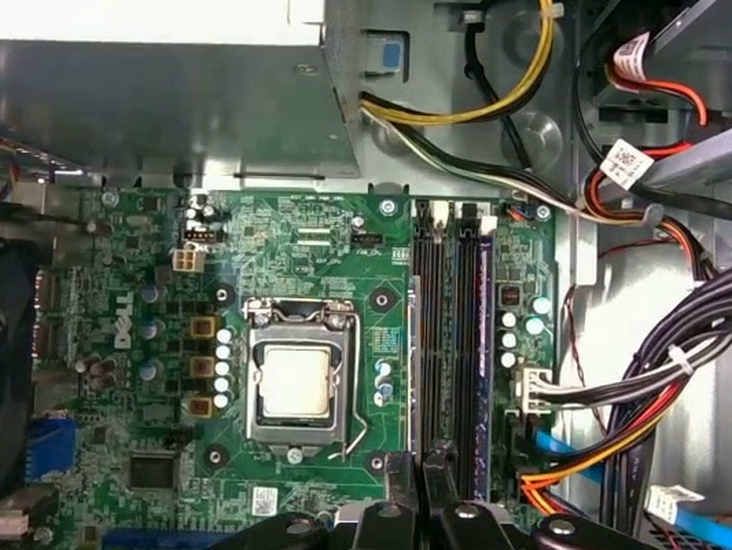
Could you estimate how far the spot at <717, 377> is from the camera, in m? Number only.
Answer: 0.266
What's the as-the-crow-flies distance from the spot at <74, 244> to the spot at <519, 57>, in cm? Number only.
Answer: 23.0
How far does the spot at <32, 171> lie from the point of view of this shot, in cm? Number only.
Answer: 23.9
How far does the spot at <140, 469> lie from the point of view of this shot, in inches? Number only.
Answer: 10.1
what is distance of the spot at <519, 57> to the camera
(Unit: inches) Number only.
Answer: 10.5
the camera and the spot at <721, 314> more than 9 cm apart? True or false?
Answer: True.
